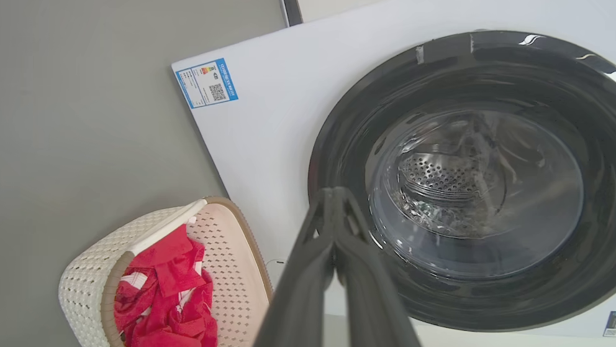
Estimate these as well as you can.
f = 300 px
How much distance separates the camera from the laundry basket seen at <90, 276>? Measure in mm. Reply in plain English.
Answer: The camera sees the laundry basket seen at <90, 276> at a depth of 338 millimeters.
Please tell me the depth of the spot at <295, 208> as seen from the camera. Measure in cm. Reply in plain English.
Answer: Relative to the camera, the spot at <295, 208> sits at a depth of 56.3 centimeters.
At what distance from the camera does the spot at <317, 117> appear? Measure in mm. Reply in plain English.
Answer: Along the camera's viewing axis, the spot at <317, 117> is 462 millimeters out.
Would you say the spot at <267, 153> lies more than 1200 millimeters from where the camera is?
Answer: No
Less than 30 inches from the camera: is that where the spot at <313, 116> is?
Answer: Yes
